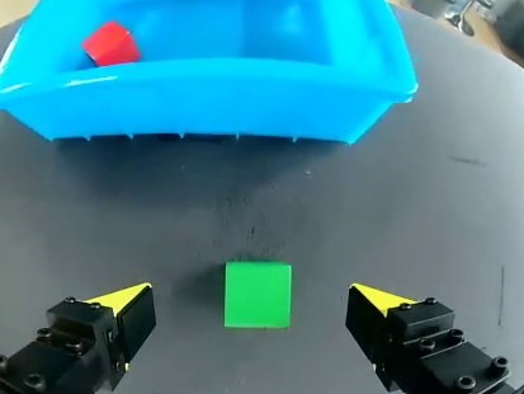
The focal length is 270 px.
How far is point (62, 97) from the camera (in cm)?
9.9
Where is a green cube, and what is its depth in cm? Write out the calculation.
Position in the image: (258, 292)
Opposite edges: (223, 295), (291, 295)
Apparent size = 291 - 223 = 68 px
Actual size: about 3.0 cm
Depth = focal length * actual size / apparent size = 270 * 3.0 / 68 = 11.9 cm
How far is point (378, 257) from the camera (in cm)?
15.1
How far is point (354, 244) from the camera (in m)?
0.152
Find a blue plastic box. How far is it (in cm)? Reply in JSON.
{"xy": [212, 102], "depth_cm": 11.9}
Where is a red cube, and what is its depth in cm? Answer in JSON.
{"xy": [111, 43], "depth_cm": 13.8}
